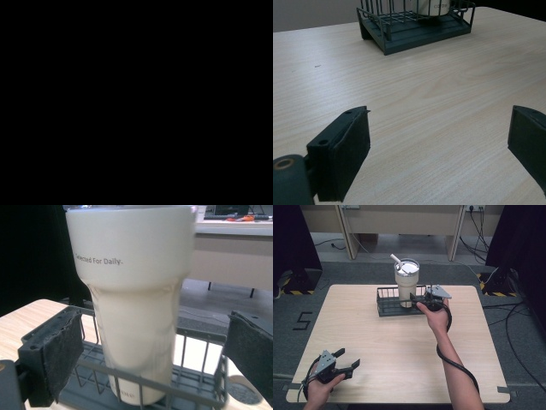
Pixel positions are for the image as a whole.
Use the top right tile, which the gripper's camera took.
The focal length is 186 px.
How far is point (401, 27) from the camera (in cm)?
36.6
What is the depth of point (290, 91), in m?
0.232
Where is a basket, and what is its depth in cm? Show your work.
Location: (415, 23)
Opposite edges: (360, 27), (471, 27)
Size in the image = 471 - 360 = 111 px
Physical size ≈ 24.5 cm
Distance = focal length * physical size / size in the image = 186 * 24.5 / 111 = 41.1 cm
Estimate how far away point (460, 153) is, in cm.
17.2
